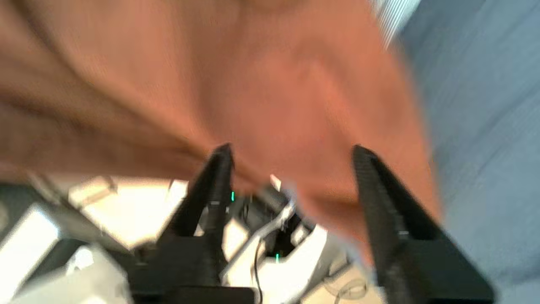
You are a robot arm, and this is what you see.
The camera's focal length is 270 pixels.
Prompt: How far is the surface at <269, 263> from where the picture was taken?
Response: 779 mm

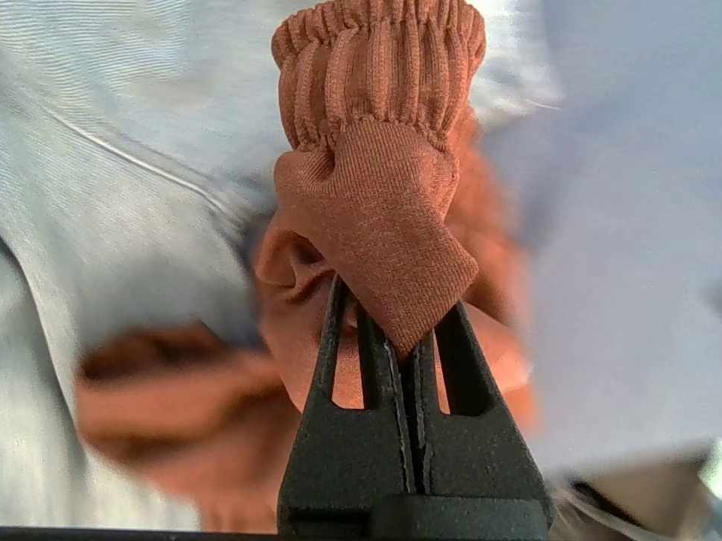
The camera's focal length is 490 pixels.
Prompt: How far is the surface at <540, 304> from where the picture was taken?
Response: 426 mm

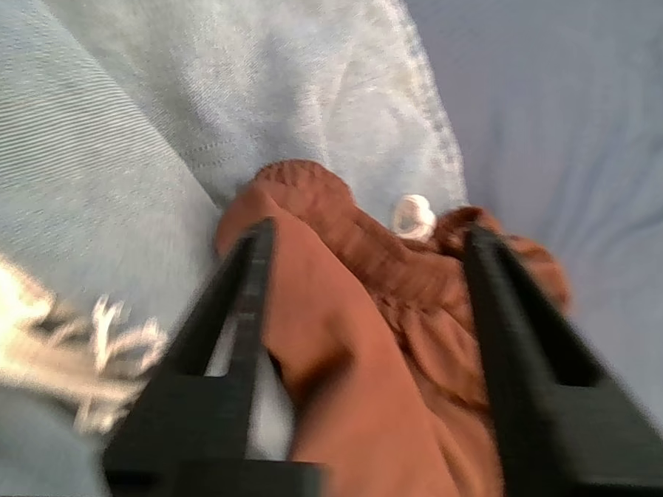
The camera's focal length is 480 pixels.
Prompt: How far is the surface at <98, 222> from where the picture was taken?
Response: 171 mm

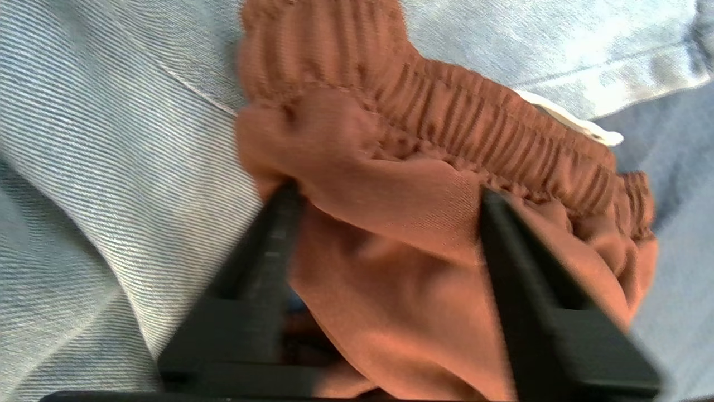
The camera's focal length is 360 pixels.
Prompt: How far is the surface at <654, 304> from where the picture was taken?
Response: 323 mm

